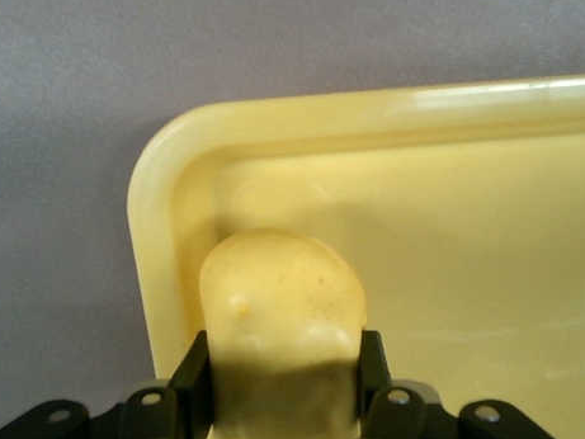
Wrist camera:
**Question:** From the point at column 45, row 341, how far is the point at column 17, row 39? I need it in inches.
**Answer:** 4.8

**Question:** Say the depth of the point at column 373, row 154. I need it in inches.
**Answer:** 7.5

**Question:** Please tell me the depth of the point at column 17, row 39 as seen from the camera. I need it in inches.
**Answer:** 7.2

**Question:** Please tell me the depth of the point at column 452, row 102 as seen from the camera. I need it in inches.
**Answer:** 6.9

**Question:** When you look at this picture and think about how far things are from the camera, which would you say is nearer, the point at column 169, row 0 or the point at column 45, row 341?
**Answer:** point at column 169, row 0

**Question:** I'd like the distance from the camera to the point at column 496, row 151. I need it in inches.
**Answer:** 7.4

